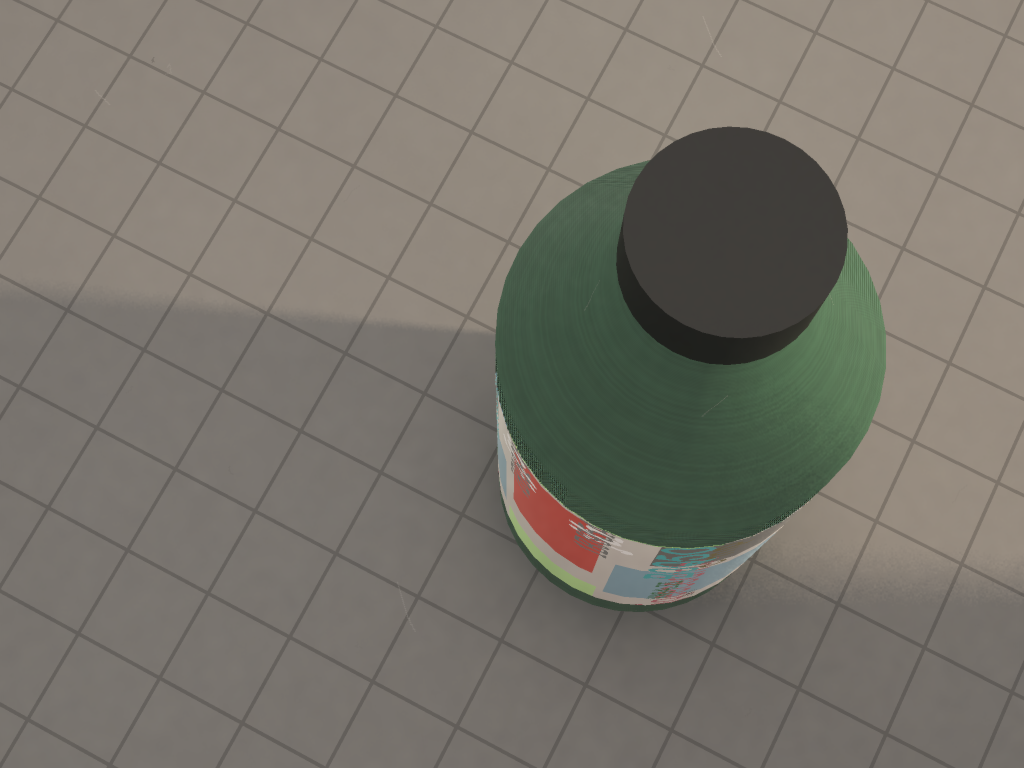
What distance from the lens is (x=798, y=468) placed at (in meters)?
0.24

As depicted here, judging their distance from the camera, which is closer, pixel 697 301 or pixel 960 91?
pixel 697 301

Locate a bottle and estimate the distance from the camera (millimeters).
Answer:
[681, 367], 216 millimeters

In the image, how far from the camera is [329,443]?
362 millimetres

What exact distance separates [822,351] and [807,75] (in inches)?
7.15

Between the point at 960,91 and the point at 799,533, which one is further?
the point at 960,91

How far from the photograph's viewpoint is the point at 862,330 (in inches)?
9.38

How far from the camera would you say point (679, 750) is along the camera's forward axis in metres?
0.34

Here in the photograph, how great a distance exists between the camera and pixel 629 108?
1.264 ft

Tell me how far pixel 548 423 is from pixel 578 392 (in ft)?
0.03

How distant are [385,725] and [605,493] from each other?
130 mm

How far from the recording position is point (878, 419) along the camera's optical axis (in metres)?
0.36

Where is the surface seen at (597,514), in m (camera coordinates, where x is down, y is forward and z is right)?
(0.021, 0.247, 0.014)

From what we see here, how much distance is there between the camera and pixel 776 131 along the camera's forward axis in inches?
15.10

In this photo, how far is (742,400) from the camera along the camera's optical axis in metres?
0.22

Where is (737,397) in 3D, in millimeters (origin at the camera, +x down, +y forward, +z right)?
(2, 220, 33)

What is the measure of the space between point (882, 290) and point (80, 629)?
0.21 metres

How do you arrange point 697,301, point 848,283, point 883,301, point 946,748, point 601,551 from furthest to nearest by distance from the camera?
point 883,301 → point 946,748 → point 601,551 → point 848,283 → point 697,301
